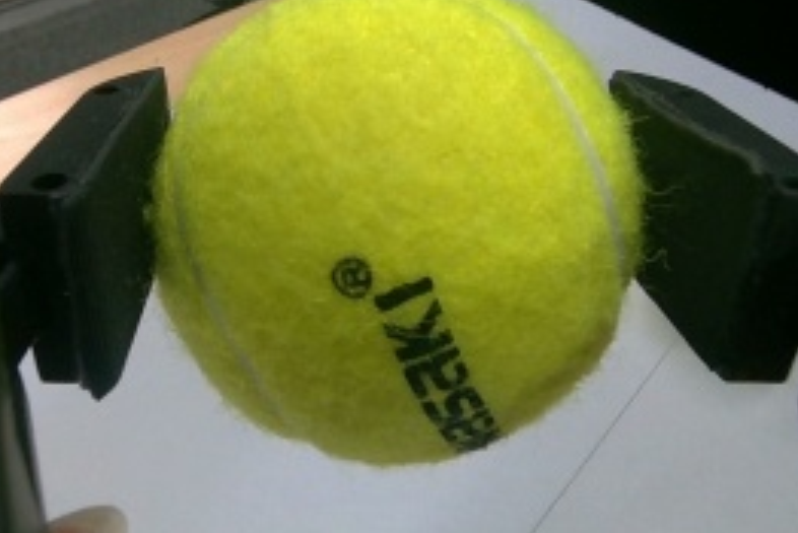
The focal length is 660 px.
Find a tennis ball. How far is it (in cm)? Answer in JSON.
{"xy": [394, 211], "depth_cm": 7.7}
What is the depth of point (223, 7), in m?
1.741
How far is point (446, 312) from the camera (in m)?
0.078
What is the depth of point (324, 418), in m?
0.086
